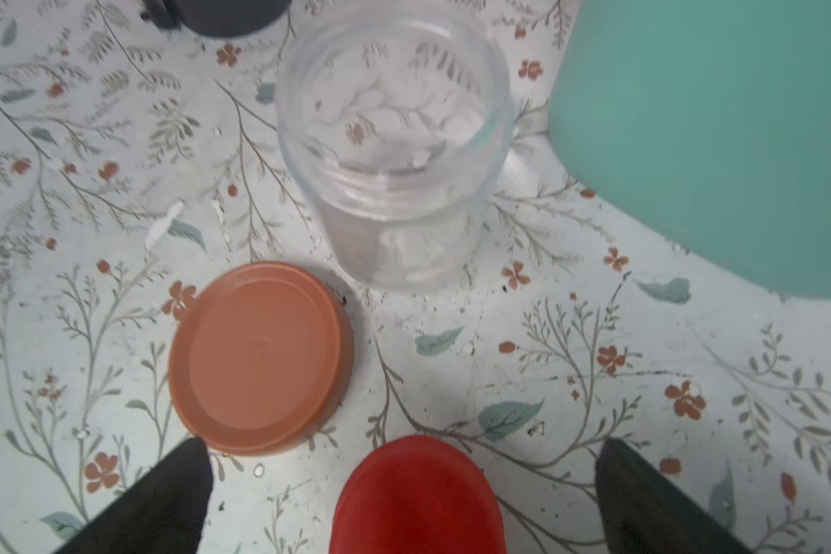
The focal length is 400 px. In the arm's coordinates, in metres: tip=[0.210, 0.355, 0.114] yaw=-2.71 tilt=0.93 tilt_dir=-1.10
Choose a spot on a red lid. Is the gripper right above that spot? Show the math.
Red lid: at (419, 530)
Where the gripper would land: (415, 460)
Error right in the picture: about 0.001 m
Error up in the picture: about -0.021 m
Picture right, in the arm's axes = (cos(yaw), sin(yaw)) = (cos(-2.71), sin(-2.71)) = (-0.908, -0.418)
Picture up, in the arm's axes = (-sin(yaw), cos(yaw)) = (0.418, -0.908)
Move = error right * picture right + error up * picture up = 0.001 * (-0.908, -0.418) + (-0.021) * (0.418, -0.908) = (-0.010, 0.019) m
Goal = tip + move = (0.210, 0.355) + (-0.010, 0.019) = (0.200, 0.374) m
Length of the move = sqrt((-0.010)^2 + 0.019^2) = 0.021 m
Lined up (within 0.02 m)? 0.021 >= 0.02, so no
